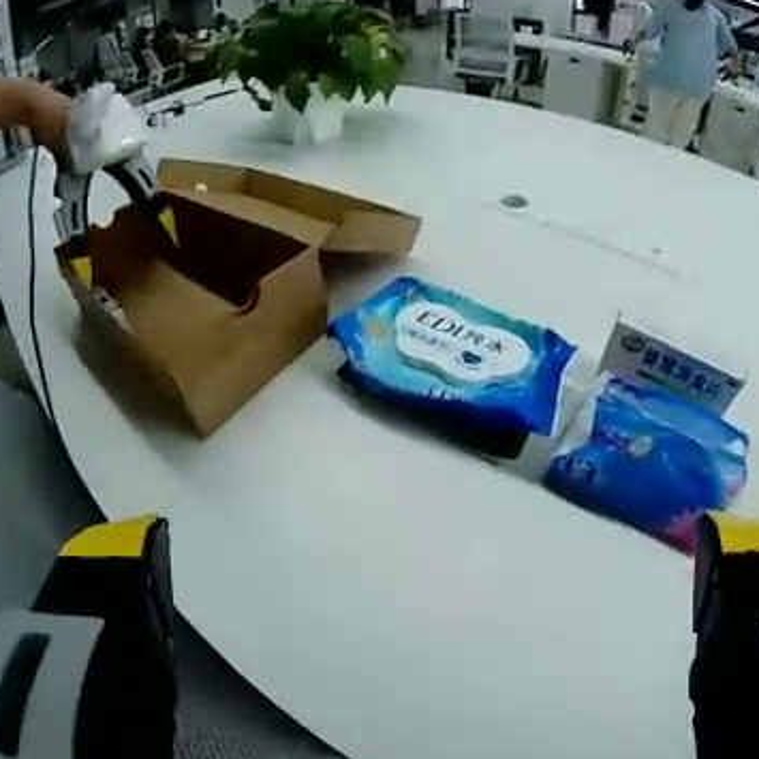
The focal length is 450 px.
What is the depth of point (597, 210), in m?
0.605
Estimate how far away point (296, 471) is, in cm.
29.5
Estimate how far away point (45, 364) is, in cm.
35.5
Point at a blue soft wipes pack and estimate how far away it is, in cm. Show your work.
Pixel: (426, 349)
Edge pixels: (340, 316), (559, 395)
Span in pixels = sqrt((559 - 340)**2 + (395 - 316)**2) = 233 px
Real span ~ 17.4 cm
Distance = focal length * real span / span in pixels = 450 * 17.4 / 233 = 33.6 cm
